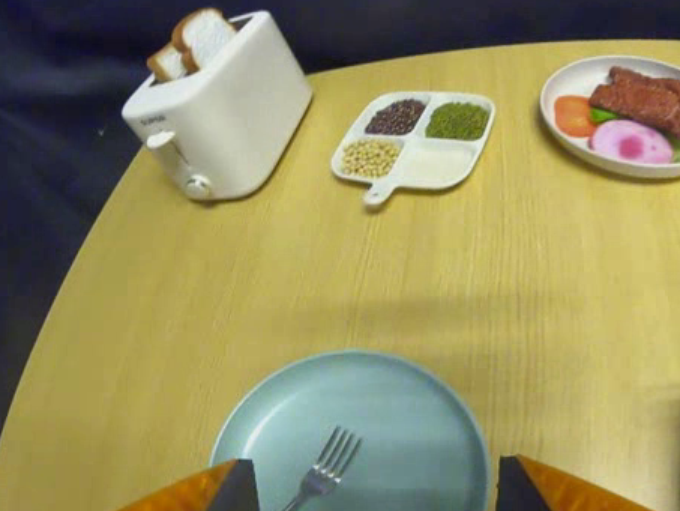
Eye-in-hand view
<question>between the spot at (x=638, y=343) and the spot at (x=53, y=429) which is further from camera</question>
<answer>spot at (x=53, y=429)</answer>
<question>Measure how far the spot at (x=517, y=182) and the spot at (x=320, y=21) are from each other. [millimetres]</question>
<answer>444</answer>
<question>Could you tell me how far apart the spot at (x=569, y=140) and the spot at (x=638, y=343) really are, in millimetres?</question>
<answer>234</answer>
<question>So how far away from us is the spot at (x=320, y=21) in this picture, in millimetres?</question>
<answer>665</answer>
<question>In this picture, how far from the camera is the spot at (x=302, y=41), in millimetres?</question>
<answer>699</answer>
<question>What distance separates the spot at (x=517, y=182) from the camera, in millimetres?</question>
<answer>436</answer>
